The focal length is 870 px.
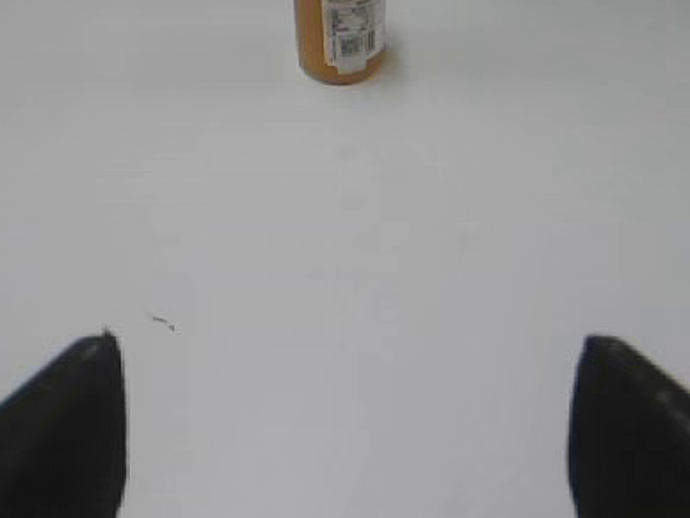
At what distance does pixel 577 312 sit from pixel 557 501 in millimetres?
89

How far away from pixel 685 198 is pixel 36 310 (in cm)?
32.1

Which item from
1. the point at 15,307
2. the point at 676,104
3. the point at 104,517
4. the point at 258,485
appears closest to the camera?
the point at 104,517

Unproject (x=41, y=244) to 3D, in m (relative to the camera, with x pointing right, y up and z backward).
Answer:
(-0.149, 0.007, -0.428)

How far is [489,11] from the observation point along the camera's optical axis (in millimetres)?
542

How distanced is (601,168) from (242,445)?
23.4 centimetres

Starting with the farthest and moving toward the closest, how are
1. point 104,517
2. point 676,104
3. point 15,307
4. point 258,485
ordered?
point 676,104 > point 15,307 > point 258,485 > point 104,517

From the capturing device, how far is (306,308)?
408 mm

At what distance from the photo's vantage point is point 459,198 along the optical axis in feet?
1.47

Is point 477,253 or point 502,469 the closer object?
point 502,469

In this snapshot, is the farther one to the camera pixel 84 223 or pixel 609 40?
pixel 609 40

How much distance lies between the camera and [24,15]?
1.752 feet

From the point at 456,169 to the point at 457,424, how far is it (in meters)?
0.14

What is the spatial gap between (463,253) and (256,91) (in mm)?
160

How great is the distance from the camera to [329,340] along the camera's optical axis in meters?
0.40

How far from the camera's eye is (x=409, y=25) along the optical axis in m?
0.53

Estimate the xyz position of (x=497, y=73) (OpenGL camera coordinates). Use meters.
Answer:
(0.089, 0.108, -0.505)

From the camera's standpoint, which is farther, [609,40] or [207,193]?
[609,40]

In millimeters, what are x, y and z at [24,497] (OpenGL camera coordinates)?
(-32, -23, -89)

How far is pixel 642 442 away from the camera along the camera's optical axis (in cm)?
9.8

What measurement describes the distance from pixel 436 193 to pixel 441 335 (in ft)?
0.28

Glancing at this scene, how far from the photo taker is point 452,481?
360mm

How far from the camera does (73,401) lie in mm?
101
